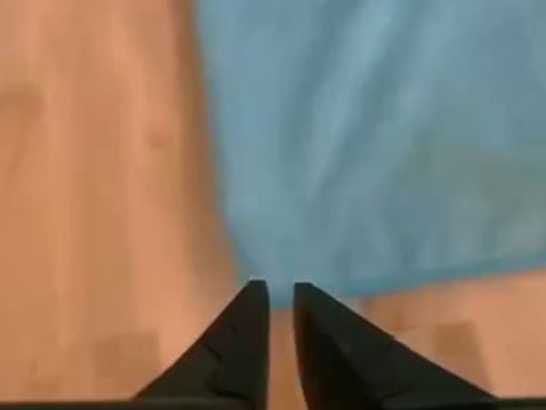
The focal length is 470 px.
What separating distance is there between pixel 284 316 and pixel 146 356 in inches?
2.37

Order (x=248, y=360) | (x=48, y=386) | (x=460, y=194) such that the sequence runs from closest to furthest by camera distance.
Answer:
(x=248, y=360) < (x=48, y=386) < (x=460, y=194)

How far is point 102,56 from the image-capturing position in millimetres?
233

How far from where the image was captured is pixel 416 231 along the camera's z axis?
0.204 metres

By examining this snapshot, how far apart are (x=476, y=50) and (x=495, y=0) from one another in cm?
3.1

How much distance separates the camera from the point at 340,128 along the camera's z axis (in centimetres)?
21.9

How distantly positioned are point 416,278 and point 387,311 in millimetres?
19

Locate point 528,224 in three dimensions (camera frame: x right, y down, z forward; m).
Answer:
(0.109, 0.009, 0.206)

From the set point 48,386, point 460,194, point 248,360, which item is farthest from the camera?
point 460,194

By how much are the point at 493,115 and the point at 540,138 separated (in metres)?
0.023

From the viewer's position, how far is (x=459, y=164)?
8.41 inches

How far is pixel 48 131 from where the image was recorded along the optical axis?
22.1 centimetres

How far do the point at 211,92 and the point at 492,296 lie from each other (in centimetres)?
15.5

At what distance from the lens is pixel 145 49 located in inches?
9.21

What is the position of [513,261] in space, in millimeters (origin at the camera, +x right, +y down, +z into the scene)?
(101, 24, 201)

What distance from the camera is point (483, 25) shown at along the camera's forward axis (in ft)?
0.771

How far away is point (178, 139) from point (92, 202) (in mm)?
49

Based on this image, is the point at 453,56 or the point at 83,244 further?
the point at 453,56

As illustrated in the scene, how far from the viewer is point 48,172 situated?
21.5 cm

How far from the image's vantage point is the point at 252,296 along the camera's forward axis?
0.095 m

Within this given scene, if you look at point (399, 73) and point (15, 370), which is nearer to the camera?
point (15, 370)

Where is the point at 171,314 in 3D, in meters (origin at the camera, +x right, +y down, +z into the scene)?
(-0.044, 0.047, 0.196)

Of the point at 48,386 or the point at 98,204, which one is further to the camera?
the point at 98,204
